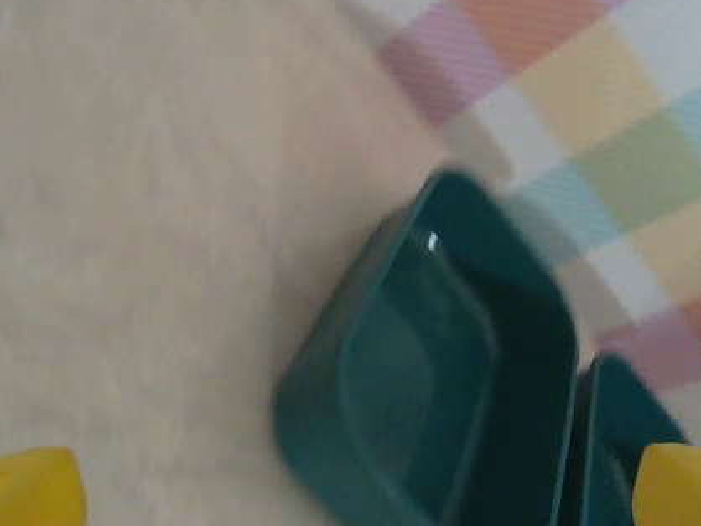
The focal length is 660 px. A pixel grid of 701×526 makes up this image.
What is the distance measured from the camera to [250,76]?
429 millimetres

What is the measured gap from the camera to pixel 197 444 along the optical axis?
299 mm

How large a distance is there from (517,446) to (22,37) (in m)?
0.359

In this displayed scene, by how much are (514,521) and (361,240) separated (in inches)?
7.62

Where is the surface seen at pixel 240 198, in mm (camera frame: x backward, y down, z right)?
(-379, -37, -63)

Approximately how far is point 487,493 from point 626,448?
20.8cm

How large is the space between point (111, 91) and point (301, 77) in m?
0.159

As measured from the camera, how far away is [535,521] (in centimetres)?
35.5

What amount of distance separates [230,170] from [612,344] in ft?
1.453

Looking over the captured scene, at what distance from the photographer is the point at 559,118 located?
1.785 feet

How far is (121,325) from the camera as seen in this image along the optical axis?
0.296m

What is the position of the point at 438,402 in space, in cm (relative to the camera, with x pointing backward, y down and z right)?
(-42.9, 9.0, 5.7)

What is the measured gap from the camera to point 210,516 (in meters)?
0.290

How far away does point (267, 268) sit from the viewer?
371 millimetres

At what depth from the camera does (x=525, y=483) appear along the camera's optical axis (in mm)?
381

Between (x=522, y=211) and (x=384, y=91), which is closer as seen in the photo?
(x=384, y=91)

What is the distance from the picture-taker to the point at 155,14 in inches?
15.31

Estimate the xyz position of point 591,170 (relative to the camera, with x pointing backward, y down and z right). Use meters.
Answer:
(-0.559, -0.080, 0.206)

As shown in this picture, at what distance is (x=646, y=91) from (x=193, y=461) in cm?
43.2

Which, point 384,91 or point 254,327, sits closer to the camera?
point 254,327

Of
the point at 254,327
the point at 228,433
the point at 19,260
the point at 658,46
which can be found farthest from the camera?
the point at 658,46

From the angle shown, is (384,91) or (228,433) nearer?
(228,433)

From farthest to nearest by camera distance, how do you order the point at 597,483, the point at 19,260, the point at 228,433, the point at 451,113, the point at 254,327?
the point at 451,113, the point at 597,483, the point at 254,327, the point at 228,433, the point at 19,260
